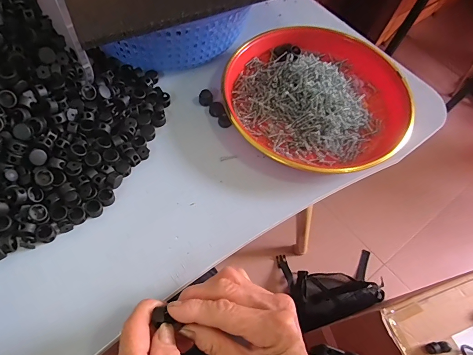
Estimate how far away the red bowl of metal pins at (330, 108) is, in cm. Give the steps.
Edge pixels: (222, 97), (412, 97)
Real span: about 22.8 cm
Apparent span = 412 - 222 = 190 px
Focal length: about 330 px
Distance = focal length * real span / apparent span = 330 * 22.8 / 190 = 39.6 cm
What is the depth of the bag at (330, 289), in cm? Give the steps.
Edge pixels: (286, 287), (370, 255)
Real span: about 26.2 cm
Apparent span = sqrt((370 - 286)^2 + (287 - 255)^2) = 90 px
Distance = focal length * real span / apparent span = 330 * 26.2 / 90 = 96.1 cm
